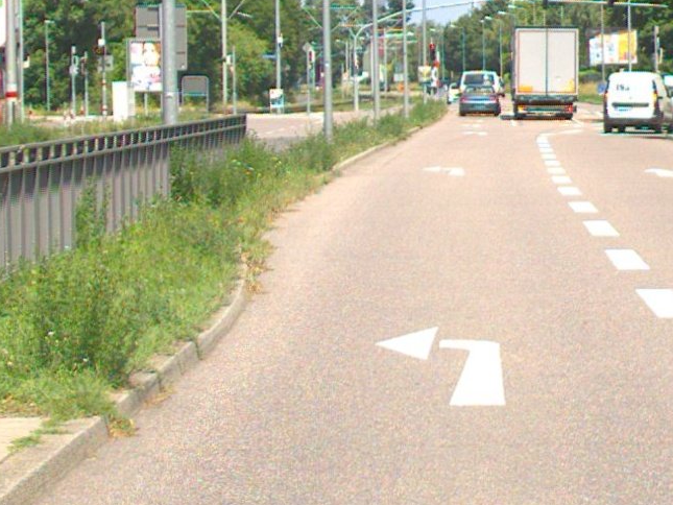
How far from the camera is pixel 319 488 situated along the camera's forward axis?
13133 millimetres

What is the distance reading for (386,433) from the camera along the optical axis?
600 inches

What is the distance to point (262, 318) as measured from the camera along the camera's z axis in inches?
851

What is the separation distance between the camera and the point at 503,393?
16.9 meters

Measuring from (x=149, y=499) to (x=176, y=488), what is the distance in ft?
1.37

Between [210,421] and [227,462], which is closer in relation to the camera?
[227,462]

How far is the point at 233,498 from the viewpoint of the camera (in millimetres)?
12832

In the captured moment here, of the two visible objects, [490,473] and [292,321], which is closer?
[490,473]

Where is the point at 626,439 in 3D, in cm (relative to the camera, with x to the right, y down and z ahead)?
(120, 77, 1484)

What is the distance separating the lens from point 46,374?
52.8 ft

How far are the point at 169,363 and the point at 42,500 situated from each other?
4978 millimetres

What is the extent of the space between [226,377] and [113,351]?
234 centimetres

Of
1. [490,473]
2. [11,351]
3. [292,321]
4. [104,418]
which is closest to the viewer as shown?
[490,473]

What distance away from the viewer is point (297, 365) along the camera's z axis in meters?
18.6

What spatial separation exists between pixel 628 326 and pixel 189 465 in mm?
7805

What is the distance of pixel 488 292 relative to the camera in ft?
82.0

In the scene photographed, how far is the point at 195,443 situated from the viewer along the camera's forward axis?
48.7 ft

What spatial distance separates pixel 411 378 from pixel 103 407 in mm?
3382

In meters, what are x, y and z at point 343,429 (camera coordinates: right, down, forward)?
(0.03, 0.75, 15.37)

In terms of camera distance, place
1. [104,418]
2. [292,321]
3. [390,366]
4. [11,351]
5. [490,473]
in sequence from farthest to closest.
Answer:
[292,321]
[390,366]
[11,351]
[104,418]
[490,473]

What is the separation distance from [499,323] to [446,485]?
28.4 ft

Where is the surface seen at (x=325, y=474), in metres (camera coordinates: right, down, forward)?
(-0.04, 0.83, 13.60)

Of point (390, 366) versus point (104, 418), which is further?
point (390, 366)
